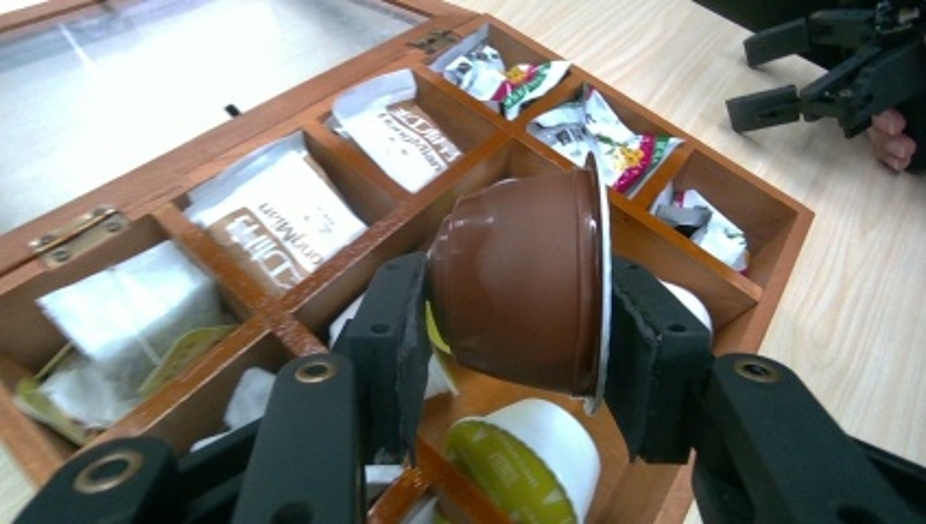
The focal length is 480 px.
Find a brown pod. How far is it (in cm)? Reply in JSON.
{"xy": [518, 263], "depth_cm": 8.7}
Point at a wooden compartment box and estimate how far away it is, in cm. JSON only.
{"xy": [280, 332], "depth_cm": 14.2}
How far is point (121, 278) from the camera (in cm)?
15.2
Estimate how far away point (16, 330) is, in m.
0.141
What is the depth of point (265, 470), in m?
0.052
